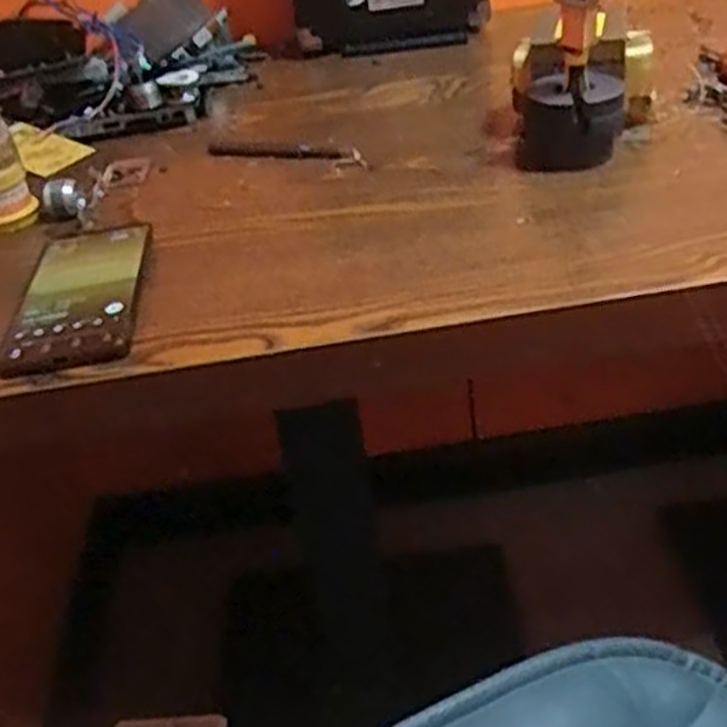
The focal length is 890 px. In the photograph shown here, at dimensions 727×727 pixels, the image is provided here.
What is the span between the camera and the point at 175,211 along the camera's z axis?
617 millimetres

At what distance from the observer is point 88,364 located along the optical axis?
49.7cm

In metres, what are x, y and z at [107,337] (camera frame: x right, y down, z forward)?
(-0.144, -0.015, 0.499)

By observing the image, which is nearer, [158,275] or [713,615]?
[158,275]

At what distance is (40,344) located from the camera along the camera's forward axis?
49.1 cm

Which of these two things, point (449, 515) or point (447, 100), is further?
point (449, 515)

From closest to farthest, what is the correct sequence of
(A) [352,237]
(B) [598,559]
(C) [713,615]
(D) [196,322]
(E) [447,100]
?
(D) [196,322] → (A) [352,237] → (E) [447,100] → (C) [713,615] → (B) [598,559]

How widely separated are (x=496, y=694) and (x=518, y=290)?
0.215 metres

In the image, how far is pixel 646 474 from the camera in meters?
1.365

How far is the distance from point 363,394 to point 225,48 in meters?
0.567

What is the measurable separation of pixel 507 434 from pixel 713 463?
31.0cm

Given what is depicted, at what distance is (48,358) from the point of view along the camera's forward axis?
48.9 centimetres

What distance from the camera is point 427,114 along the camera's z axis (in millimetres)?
729

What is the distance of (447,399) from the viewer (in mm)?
1335

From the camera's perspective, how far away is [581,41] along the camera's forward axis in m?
0.567

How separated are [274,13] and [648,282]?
0.575m

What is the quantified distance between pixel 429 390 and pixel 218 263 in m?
0.793

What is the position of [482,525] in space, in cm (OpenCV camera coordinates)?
(18.8, 25.4, 140.3)

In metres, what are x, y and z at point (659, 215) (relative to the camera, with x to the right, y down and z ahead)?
(0.180, -0.090, 0.539)

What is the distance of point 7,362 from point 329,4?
53.1 cm

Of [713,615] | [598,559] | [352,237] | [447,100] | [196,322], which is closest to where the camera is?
[196,322]

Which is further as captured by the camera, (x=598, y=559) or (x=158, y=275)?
(x=598, y=559)

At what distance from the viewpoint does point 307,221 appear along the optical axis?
1.951ft
